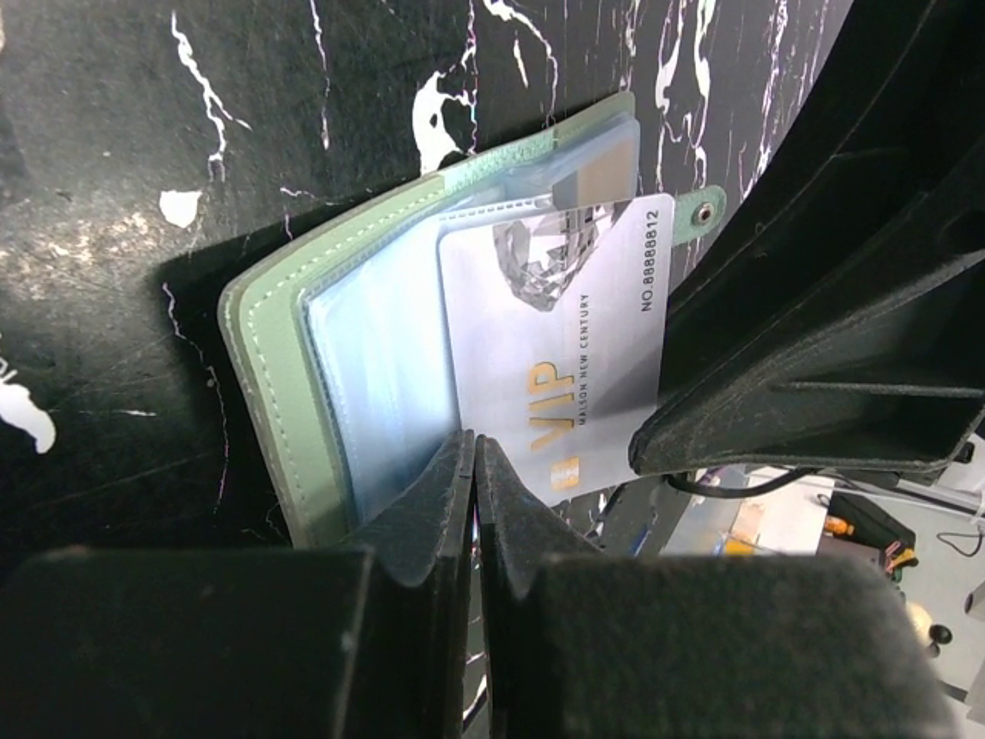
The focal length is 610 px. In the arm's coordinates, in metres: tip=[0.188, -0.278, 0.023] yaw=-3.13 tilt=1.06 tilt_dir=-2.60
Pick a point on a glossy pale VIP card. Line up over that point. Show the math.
Glossy pale VIP card: pixel (556, 296)
Going straight down, the gripper lands at: (443, 437)
Error right in the image ≈ 0.013 m
Error up in the image ≈ 0.038 m
Image right, in the arm's axes = (cos(yaw), sin(yaw)) = (cos(-3.13), sin(-3.13)) = (-1.000, -0.012)
Image up, in the arm's axes = (-sin(yaw), cos(yaw)) = (0.012, -1.000)
Move = error right · image right + error up · image up = 0.013 · (-1.000, -0.012) + 0.038 · (0.012, -1.000) = (-0.013, -0.038) m
Target = tip + move = (0.188, -0.278) + (-0.013, -0.038) = (0.175, -0.316) m
Length of the move = √((-0.013)² + (-0.038)²) = 0.040 m
Already lined up (within 0.02 m)? 0.040 ≥ 0.02, so no
